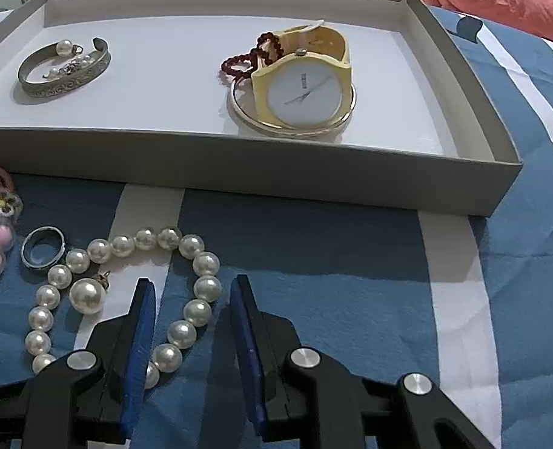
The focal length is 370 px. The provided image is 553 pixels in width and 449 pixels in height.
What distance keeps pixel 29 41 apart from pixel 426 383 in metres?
0.351

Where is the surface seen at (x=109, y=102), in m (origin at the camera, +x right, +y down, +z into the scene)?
(-0.094, -0.070, 0.191)

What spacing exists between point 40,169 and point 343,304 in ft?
0.480

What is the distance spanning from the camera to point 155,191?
0.156 m

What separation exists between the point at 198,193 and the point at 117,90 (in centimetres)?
9.9

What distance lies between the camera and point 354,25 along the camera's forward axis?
0.261m

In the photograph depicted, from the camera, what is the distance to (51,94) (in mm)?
193

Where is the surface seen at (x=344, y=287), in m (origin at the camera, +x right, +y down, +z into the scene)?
(0.026, 0.023, 0.137)

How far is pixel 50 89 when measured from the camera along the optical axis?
19.0cm

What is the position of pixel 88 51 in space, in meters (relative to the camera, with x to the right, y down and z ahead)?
(-0.134, -0.128, 0.228)

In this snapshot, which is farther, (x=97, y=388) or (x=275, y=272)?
(x=275, y=272)

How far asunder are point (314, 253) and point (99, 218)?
9.1cm

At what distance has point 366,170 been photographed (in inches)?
5.44

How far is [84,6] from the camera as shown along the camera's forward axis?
25.7 centimetres

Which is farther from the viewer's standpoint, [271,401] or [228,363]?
[228,363]

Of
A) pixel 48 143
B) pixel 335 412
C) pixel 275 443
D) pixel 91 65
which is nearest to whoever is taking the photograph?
pixel 335 412

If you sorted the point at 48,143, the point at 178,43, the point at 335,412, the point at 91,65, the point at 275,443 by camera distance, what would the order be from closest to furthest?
the point at 335,412 → the point at 275,443 → the point at 48,143 → the point at 91,65 → the point at 178,43

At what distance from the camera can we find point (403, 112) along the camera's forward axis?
19.9 centimetres

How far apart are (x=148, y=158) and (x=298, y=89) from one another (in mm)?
73

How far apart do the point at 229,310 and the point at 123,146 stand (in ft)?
0.245

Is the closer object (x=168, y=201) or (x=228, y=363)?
(x=228, y=363)

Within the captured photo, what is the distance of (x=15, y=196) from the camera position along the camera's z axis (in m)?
0.143

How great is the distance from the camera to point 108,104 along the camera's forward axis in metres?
0.191
